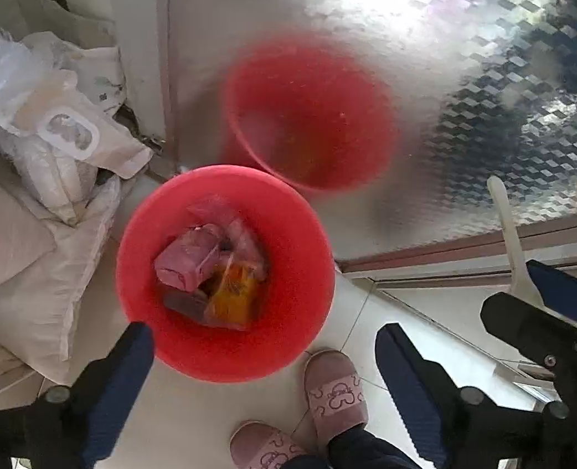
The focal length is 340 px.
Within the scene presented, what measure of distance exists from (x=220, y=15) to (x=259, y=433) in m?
0.564

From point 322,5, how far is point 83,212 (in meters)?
0.366

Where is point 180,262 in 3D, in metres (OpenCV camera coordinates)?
(-0.145, 0.037, 0.437)

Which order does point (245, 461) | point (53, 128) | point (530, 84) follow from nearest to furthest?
point (530, 84) → point (53, 128) → point (245, 461)

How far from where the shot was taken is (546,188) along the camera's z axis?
0.162 m

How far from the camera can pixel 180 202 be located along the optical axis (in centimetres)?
34.9

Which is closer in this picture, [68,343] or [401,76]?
[401,76]

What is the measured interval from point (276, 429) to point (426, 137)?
51.5 centimetres

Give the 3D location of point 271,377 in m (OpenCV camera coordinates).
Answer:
(-0.025, 0.234, 0.521)

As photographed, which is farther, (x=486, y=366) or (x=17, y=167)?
(x=486, y=366)

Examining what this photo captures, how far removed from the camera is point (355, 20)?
133mm

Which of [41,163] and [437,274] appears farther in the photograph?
[437,274]

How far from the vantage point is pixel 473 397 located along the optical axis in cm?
7.0

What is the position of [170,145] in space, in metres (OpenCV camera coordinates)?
(-0.132, -0.101, 0.358)

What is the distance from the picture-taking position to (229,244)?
0.471 m

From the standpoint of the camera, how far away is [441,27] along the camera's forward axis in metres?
0.114

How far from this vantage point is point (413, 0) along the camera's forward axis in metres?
0.108

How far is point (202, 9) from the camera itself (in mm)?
157

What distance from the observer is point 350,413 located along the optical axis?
526 mm

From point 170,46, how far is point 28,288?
32.4 centimetres

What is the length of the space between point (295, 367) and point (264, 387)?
0.202 feet

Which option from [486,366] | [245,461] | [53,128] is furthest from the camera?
[486,366]

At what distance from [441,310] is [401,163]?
0.344m
